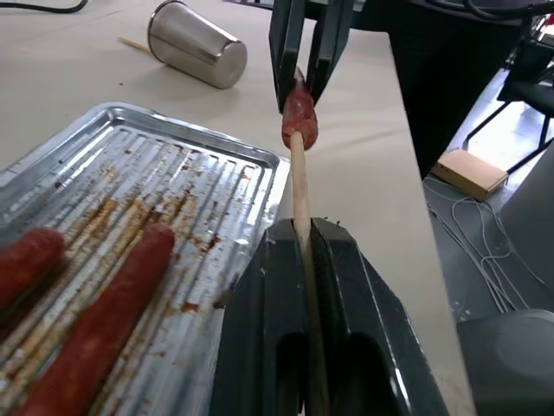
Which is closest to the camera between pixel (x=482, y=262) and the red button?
There isn't a red button in this view.

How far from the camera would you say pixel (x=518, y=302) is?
Roughly 1044 millimeters from the viewpoint.

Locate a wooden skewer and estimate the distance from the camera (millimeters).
(x=299, y=186), 107 millimeters

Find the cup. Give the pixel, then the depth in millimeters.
(x=193, y=55), 338 millimeters

